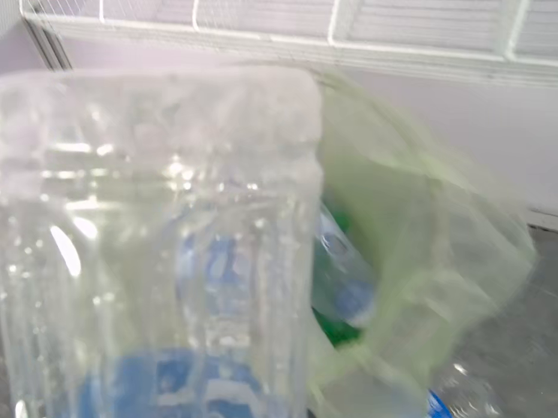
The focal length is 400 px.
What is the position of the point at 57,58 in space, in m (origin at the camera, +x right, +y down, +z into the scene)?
(-0.406, -0.263, 0.668)

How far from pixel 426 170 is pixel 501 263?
0.06 metres

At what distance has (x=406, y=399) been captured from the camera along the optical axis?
217mm

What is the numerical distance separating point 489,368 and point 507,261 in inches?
11.57

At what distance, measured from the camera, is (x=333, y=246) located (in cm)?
31.7

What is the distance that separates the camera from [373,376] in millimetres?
206

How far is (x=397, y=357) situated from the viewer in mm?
212

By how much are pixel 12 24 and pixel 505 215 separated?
528 millimetres

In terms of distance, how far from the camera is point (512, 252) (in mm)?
248

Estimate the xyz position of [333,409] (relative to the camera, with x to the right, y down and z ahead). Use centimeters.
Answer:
(2.2, 8.6, 20.1)

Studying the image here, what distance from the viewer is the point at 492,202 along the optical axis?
0.26m

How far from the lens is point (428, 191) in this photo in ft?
0.87

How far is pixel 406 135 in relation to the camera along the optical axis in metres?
0.29

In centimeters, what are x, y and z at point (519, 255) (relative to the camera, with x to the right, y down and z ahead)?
(11.7, 2.2, 25.0)

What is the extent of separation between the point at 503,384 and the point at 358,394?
0.34 m

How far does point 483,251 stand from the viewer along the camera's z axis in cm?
24.3

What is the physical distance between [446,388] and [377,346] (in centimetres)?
30.9
